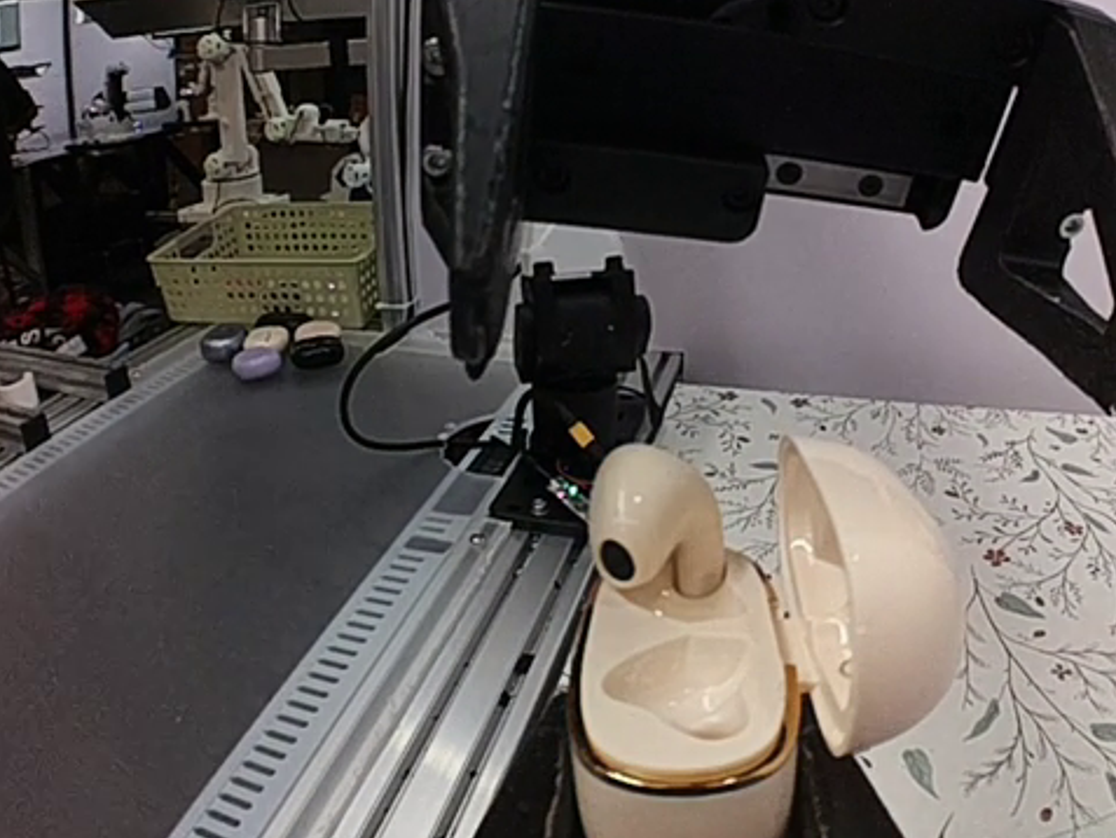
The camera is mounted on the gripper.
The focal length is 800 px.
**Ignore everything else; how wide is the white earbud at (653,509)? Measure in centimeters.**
1.6 cm

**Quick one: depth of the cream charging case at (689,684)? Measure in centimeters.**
7.6 cm

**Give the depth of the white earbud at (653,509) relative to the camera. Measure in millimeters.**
92 mm

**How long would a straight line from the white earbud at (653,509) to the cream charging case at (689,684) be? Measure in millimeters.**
22 mm

